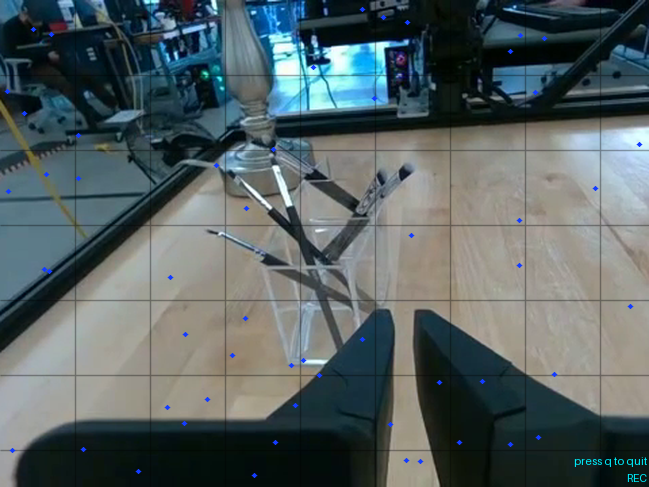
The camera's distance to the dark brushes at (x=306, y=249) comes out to 0.29 m.
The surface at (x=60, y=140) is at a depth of 4.43 m.
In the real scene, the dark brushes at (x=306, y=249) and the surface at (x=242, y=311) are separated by 0.10 m, point to point.
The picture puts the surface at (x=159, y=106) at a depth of 4.35 m.
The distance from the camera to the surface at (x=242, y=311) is 0.35 m.
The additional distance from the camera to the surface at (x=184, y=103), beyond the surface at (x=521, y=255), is 4.31 m.
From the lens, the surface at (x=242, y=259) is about 0.42 m away.
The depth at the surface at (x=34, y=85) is 4.55 m.
